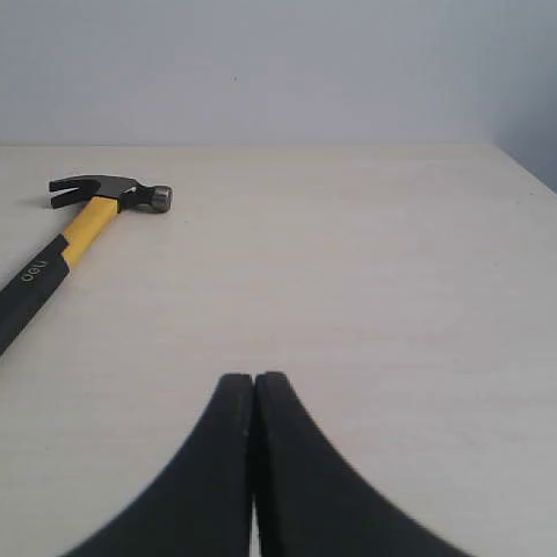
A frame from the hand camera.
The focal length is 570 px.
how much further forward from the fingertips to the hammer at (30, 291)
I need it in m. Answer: 0.261 meters
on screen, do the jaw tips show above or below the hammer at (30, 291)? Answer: below
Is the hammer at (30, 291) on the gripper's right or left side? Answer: left
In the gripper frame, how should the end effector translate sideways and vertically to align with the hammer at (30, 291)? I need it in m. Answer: left by 0.147 meters; down by 0.088 meters
